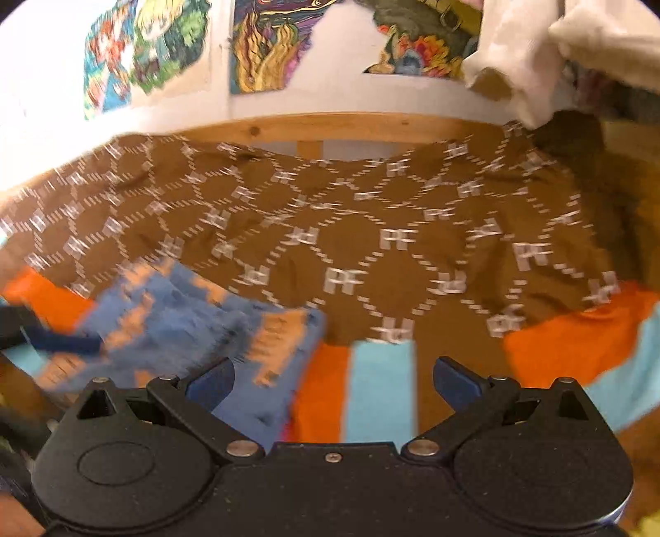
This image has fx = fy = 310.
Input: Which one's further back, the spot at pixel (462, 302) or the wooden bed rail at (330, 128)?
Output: the wooden bed rail at (330, 128)
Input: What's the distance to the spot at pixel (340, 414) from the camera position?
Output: 18.6 centimetres
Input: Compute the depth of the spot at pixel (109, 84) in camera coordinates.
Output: 55.6 centimetres
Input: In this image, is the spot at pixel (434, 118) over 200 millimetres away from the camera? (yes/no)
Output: yes
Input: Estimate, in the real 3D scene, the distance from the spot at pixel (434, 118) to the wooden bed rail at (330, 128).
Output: 19.1 centimetres
